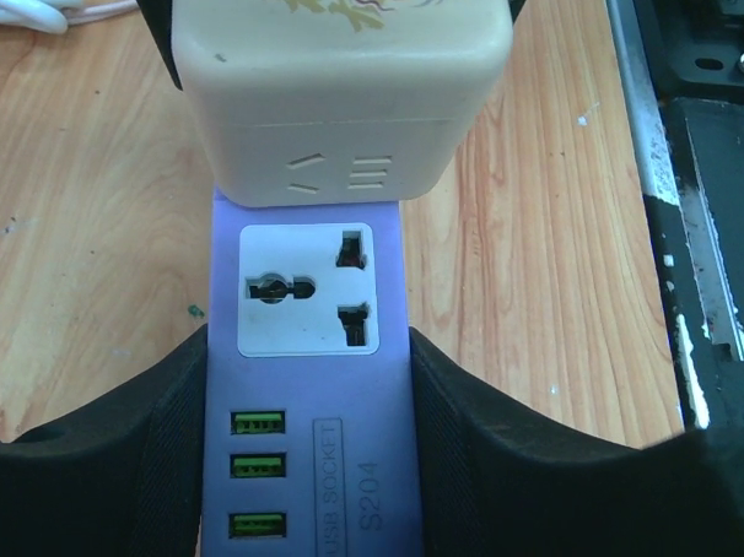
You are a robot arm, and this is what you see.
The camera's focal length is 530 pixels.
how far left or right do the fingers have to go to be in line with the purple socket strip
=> Right by 0.006 meters
